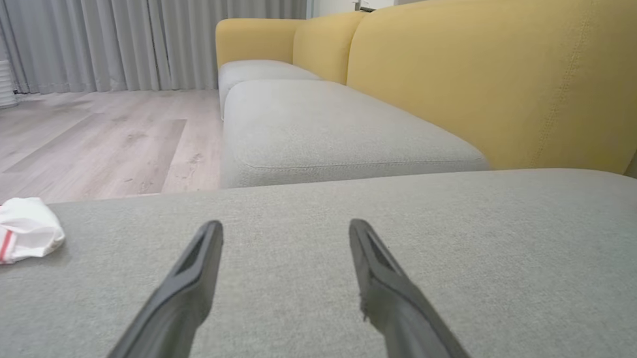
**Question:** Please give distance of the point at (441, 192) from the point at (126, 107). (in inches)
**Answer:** 109.9

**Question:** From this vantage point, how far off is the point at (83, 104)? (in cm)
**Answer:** 253.0

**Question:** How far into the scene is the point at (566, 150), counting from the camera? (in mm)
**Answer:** 701

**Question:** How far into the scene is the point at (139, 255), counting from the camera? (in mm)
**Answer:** 248

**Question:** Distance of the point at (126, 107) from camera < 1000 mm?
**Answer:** no

